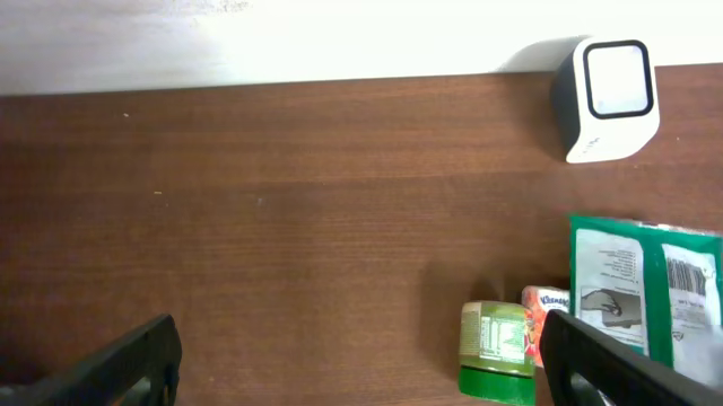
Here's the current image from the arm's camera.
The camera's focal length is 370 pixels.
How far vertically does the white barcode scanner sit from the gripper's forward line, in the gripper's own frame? 0.005 metres up
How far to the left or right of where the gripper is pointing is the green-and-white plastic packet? 0.283 metres to the right
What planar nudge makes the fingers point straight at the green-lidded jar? 0.116 metres to the right; 0.189 metres down
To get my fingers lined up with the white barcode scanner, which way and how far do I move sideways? 0.264 metres to the right
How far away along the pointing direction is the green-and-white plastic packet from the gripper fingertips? 0.227 metres
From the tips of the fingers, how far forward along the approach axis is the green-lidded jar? 0.154 metres
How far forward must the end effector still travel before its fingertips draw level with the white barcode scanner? 0.341 metres
